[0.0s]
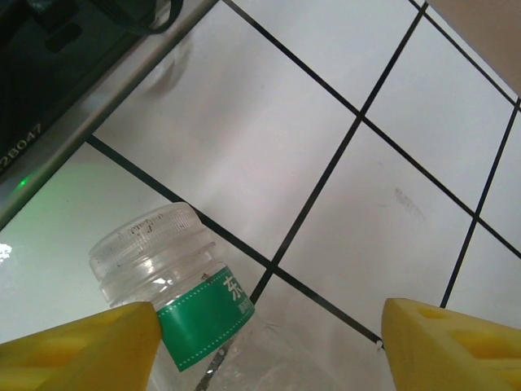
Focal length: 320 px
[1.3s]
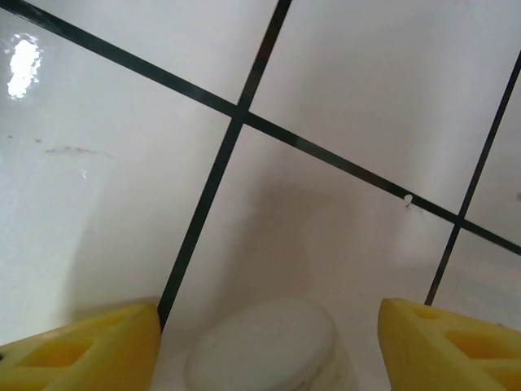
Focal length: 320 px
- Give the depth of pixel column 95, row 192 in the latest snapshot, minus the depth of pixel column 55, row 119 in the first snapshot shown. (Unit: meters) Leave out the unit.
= -0.043
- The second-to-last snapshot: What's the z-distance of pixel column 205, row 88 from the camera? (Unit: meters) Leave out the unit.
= 0.153
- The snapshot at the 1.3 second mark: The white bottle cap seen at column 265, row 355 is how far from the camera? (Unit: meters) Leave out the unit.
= 0.108
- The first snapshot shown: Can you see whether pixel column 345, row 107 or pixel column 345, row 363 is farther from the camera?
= pixel column 345, row 107
